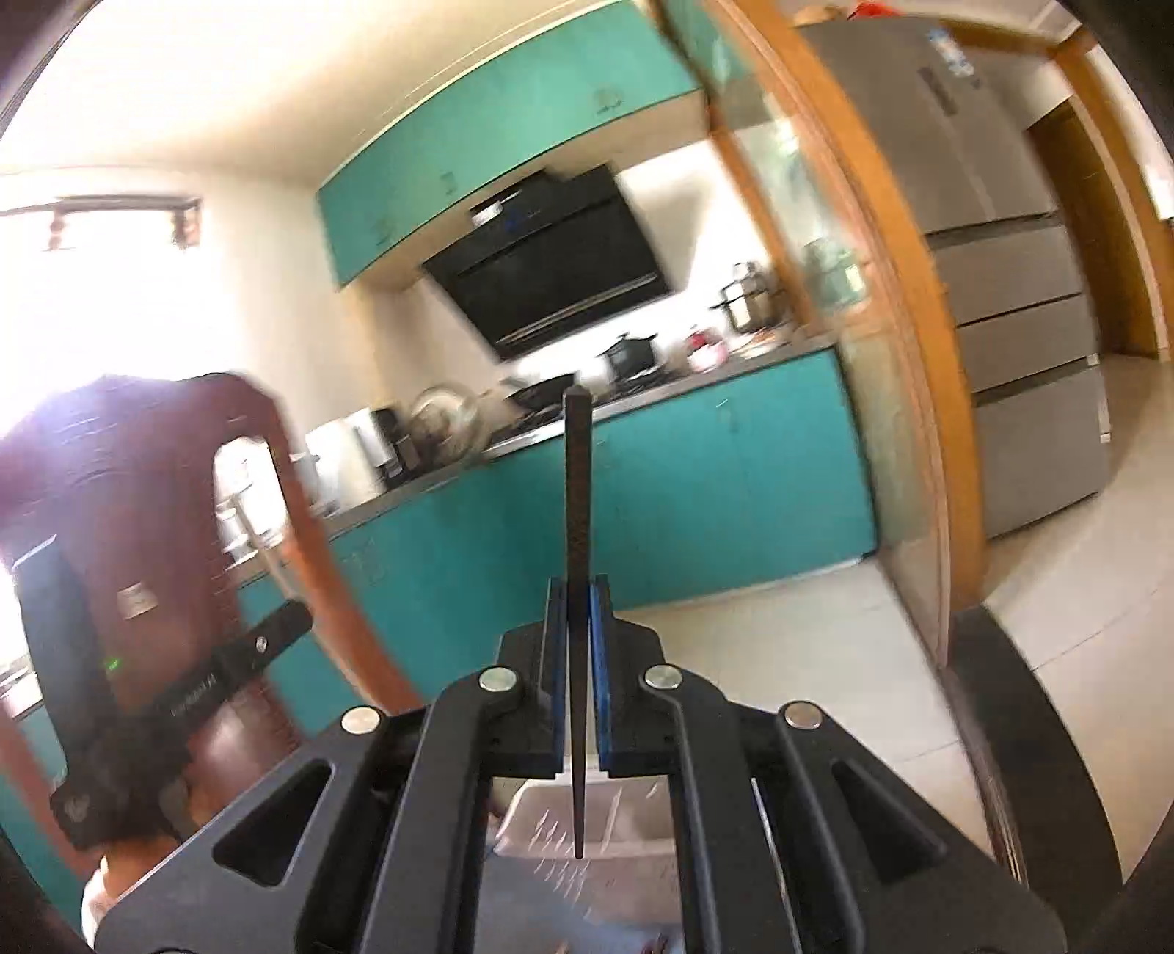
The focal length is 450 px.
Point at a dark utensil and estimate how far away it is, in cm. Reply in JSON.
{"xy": [540, 395], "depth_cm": 171.0}
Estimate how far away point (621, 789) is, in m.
0.258
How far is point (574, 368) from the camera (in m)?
1.912
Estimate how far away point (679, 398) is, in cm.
139.1
